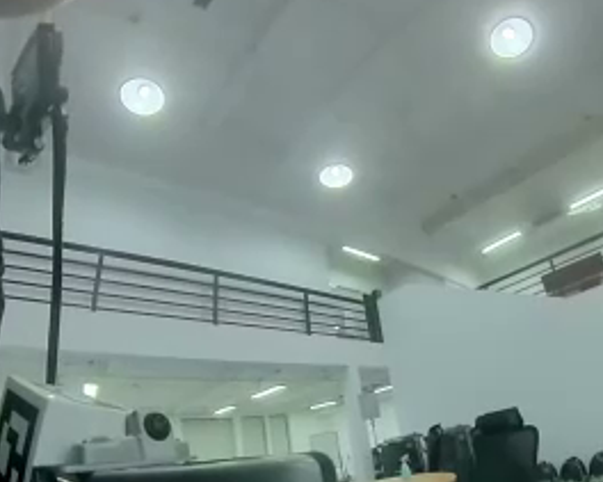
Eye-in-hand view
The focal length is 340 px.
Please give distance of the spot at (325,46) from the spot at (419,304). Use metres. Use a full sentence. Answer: A straight line from the spot at (325,46) to the spot at (419,304) would be 4.537 metres long.
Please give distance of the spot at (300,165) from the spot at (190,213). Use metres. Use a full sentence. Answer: A straight line from the spot at (300,165) to the spot at (190,213) would be 2.019 metres long.
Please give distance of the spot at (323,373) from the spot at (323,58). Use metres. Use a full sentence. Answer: A straight line from the spot at (323,373) to the spot at (323,58) would be 4.881 metres long.
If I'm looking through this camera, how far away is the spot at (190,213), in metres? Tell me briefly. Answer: The depth of the spot at (190,213) is 6.117 metres.
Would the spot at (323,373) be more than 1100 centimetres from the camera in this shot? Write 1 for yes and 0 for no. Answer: 0
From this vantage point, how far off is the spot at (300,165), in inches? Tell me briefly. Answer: The depth of the spot at (300,165) is 229.9 inches.
